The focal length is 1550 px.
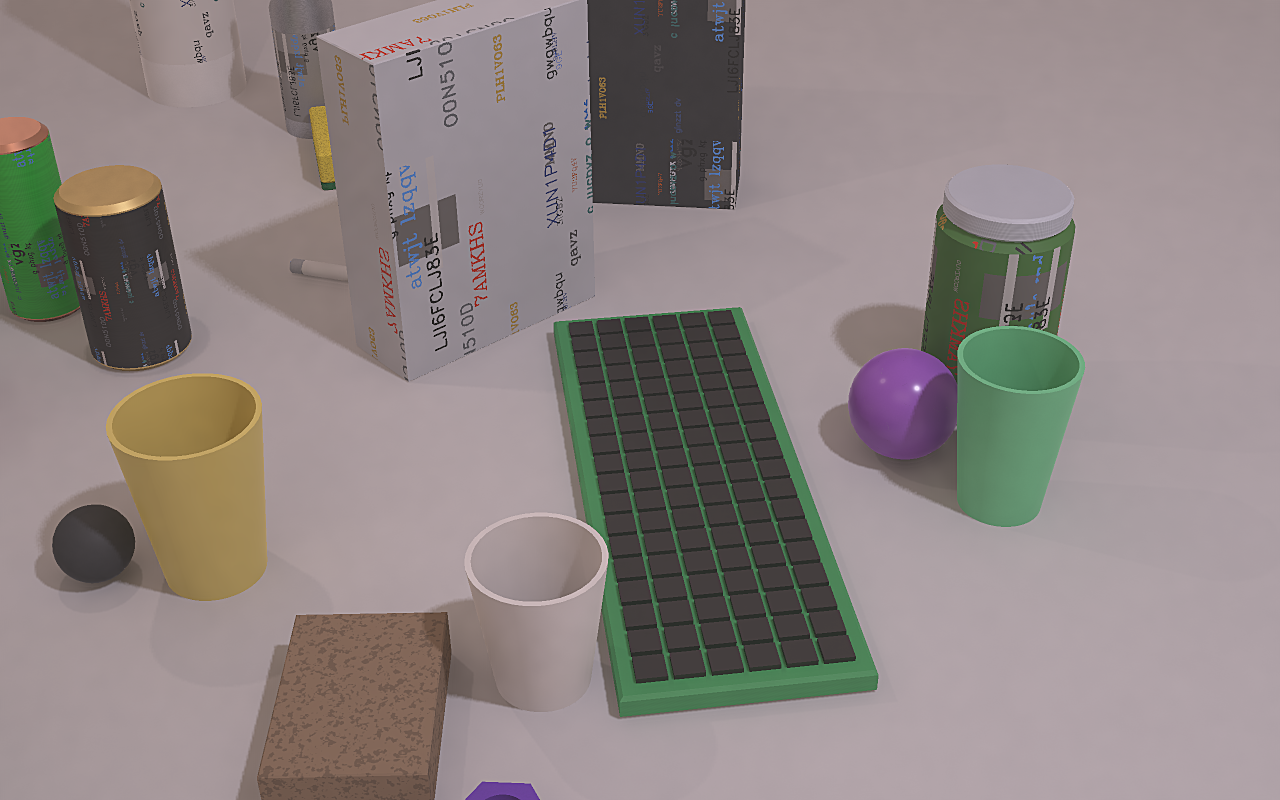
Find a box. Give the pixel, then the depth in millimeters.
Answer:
[461, 173], 967 millimeters

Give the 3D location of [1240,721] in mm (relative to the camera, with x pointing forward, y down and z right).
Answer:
(759, 158, 295)

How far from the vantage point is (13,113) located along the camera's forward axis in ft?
4.49

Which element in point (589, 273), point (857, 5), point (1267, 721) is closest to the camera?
point (1267, 721)

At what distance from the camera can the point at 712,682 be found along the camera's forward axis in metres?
0.76

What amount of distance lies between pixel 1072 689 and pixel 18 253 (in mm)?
731

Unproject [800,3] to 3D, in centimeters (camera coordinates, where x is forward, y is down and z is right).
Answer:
(158.2, -40.6, 16.4)

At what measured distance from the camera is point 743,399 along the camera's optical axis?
962mm

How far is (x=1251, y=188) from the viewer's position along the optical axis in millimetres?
1232

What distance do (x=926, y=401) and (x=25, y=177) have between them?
23.61 inches

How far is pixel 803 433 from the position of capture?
3.153ft

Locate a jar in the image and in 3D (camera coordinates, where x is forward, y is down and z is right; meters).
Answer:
(997, 256), at (0.892, -0.083, 0.206)

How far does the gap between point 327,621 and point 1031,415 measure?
1.263ft

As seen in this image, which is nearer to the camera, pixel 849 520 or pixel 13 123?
pixel 849 520

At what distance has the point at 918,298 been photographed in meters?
1.09

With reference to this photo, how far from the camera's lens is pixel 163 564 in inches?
32.67

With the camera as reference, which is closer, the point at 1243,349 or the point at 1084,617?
the point at 1084,617

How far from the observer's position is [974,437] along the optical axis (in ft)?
2.81

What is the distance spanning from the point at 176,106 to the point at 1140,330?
84.8 cm
